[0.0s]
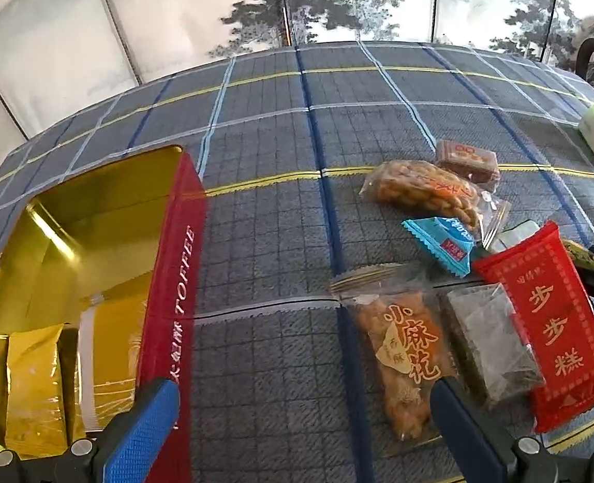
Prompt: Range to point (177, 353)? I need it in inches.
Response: 5.8 inches, roughly.

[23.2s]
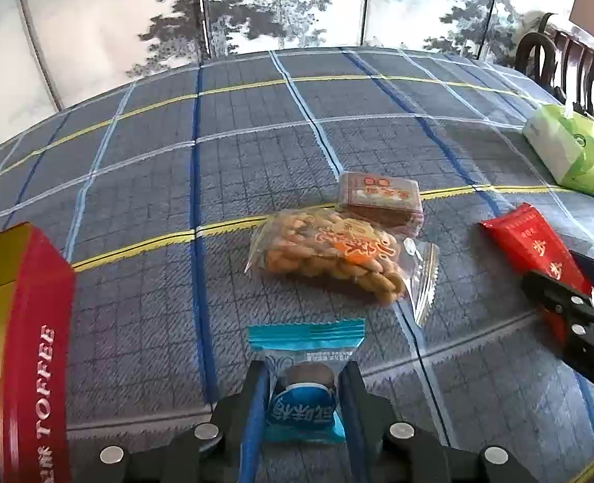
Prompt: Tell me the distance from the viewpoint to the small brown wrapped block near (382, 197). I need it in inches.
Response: Roughly 7.1 inches.

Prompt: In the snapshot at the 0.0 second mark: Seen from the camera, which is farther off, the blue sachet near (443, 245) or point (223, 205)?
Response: Point (223, 205) is further.

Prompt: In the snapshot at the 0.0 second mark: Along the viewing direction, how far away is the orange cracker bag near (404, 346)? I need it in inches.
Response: It's about 5.4 inches away.

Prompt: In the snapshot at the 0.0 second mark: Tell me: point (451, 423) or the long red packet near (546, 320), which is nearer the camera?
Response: Point (451, 423), by the look of it.

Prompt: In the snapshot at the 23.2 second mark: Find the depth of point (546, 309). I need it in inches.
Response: Point (546, 309) sits about 5.5 inches away.

